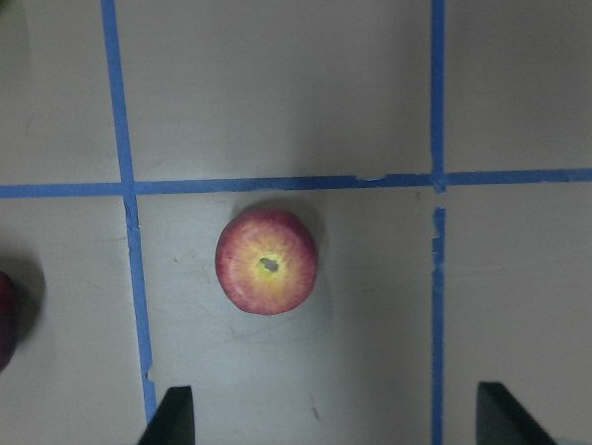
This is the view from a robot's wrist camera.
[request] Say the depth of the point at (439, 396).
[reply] 38.9 cm, roughly.
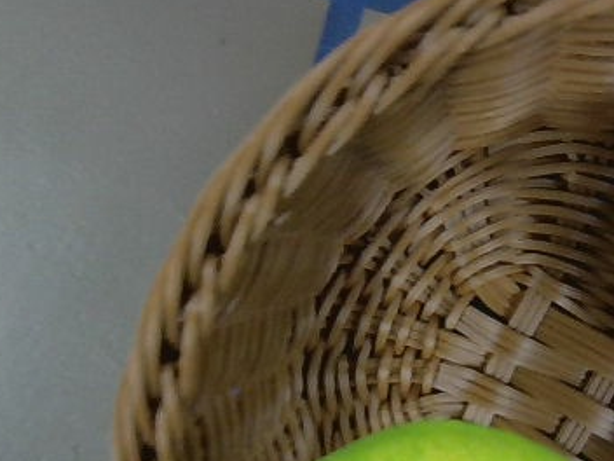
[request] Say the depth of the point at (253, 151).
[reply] 17.2 cm, roughly.
